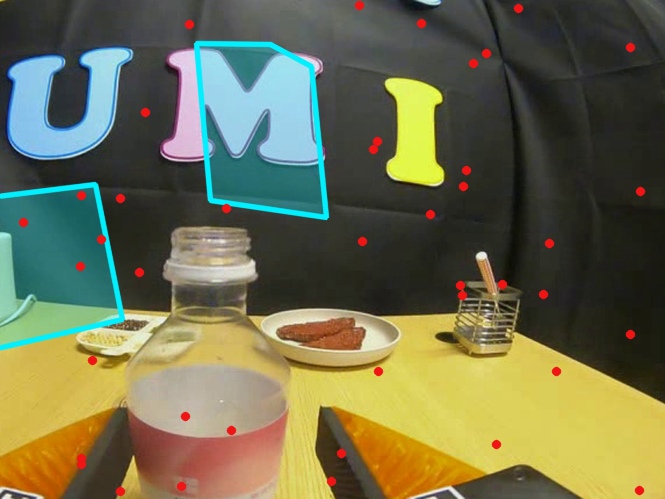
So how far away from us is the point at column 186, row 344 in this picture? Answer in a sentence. The point at column 186, row 344 sits 11.6 cm from the camera.
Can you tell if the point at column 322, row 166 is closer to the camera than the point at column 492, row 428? Nope
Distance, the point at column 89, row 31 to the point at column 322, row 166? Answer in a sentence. The distance separating the point at column 89, row 31 and the point at column 322, row 166 is roughly 68.7 cm.
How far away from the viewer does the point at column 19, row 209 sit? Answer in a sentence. Looking through the camera, the point at column 19, row 209 is about 63.5 cm away.
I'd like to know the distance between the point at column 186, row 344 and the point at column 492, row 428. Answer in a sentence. The real-world distance between the point at column 186, row 344 and the point at column 492, row 428 is approximately 31.8 cm.
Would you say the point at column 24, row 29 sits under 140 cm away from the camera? Yep
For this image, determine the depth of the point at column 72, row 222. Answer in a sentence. The distance from the camera to the point at column 72, row 222 is 66.8 cm.
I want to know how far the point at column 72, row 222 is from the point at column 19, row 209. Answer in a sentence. A string stretched from the point at column 72, row 222 to the point at column 19, row 209 would measure 15.4 cm.
